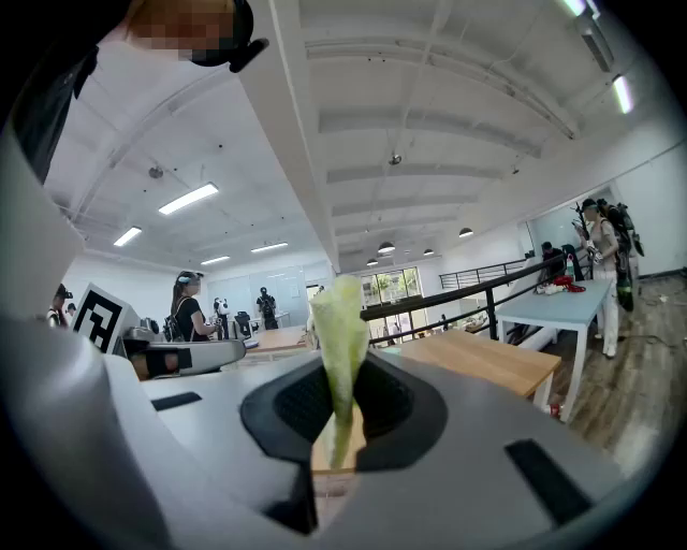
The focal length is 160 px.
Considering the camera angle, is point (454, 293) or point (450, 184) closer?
point (454, 293)

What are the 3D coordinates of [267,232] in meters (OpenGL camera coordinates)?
(-2.622, 1.223, -4.843)

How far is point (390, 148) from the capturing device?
104.71 inches

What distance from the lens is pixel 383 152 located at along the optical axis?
2.75m

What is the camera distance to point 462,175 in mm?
3308

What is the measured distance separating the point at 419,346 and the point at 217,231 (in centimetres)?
563.0

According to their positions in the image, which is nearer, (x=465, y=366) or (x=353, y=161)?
(x=465, y=366)

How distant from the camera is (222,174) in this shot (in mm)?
2336

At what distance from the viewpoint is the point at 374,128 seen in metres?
1.96

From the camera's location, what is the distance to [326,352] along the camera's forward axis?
0.08 meters

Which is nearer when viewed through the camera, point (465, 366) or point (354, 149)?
point (465, 366)

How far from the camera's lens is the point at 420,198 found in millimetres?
4363

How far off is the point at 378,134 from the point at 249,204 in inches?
128.17

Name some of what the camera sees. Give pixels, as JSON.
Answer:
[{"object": "pale yellow-green cloth", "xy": [341, 317]}]

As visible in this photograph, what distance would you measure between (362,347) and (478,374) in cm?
74.2

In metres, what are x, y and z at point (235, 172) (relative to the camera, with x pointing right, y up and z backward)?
(-2.150, 1.861, -2.421)

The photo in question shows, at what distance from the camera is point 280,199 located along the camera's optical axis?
3.62 meters

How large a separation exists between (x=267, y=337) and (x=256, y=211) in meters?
3.42
